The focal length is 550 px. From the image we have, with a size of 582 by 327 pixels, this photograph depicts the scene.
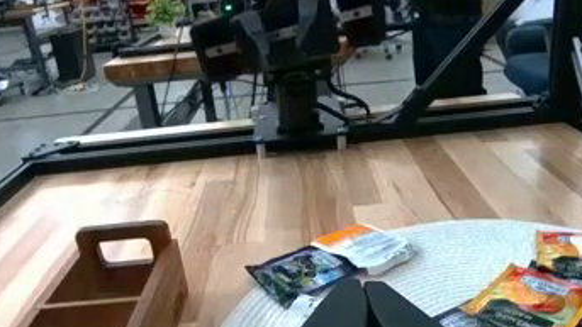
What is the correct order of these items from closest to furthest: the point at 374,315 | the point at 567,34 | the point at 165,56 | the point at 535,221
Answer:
the point at 374,315, the point at 535,221, the point at 567,34, the point at 165,56

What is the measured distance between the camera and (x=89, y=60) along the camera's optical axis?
4.20 metres

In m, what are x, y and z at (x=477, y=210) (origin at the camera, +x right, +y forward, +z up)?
(0.177, 0.509, -0.045)

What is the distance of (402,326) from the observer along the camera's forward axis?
0.08 m

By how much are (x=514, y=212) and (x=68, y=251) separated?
42.2 cm

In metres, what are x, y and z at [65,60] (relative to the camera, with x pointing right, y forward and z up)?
(-1.657, 4.226, 0.752)

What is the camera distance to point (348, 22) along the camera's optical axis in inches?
21.83

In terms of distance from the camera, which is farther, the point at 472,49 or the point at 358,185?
the point at 472,49

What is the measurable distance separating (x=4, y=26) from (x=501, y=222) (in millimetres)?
4436

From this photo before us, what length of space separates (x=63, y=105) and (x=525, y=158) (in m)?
3.90

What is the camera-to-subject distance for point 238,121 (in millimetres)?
816

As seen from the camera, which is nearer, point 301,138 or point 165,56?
point 301,138

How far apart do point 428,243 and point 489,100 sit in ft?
1.30

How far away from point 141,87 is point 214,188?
2.168ft

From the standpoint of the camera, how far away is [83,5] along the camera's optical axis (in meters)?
4.09

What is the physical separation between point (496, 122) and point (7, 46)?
4.57 meters

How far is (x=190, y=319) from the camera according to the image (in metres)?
0.40

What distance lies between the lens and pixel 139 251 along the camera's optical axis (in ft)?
1.65

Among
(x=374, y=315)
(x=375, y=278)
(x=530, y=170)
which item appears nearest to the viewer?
(x=374, y=315)

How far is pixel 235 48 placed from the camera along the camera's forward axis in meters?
0.57

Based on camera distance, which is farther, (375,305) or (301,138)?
(301,138)

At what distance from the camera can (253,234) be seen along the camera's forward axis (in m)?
0.52

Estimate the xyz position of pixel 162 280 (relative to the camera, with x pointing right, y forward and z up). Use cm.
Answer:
(-8.8, 37.4, -8.0)
